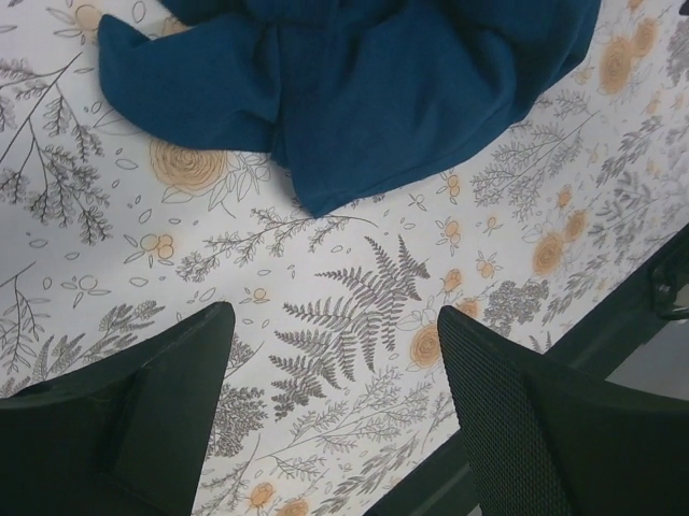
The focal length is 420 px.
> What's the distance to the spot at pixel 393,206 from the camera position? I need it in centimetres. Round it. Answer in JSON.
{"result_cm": 29}
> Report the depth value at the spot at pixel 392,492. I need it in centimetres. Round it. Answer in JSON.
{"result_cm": 38}
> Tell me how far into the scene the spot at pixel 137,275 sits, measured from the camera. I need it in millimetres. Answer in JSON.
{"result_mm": 228}
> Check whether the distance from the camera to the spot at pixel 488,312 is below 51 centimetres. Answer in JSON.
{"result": true}
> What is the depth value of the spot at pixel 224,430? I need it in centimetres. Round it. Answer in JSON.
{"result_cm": 28}
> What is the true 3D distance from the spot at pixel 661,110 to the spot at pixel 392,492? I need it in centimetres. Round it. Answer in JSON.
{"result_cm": 45}
